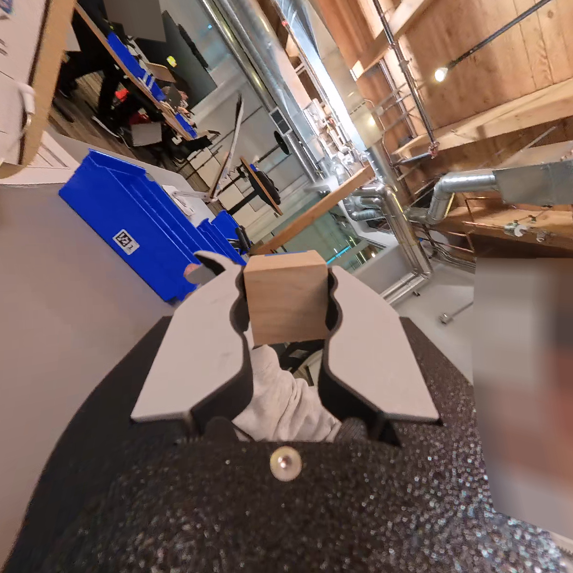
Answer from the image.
Q1. In this image, which is closer: pixel column 10, row 243 or pixel column 94, row 200?
A1. pixel column 10, row 243

Q2. In this image, which is closer: pixel column 343, row 133 or pixel column 149, row 373?
A2. pixel column 149, row 373

Q3. In this image, which is closer: pixel column 522, row 247 or pixel column 299, row 268?
A3. pixel column 299, row 268

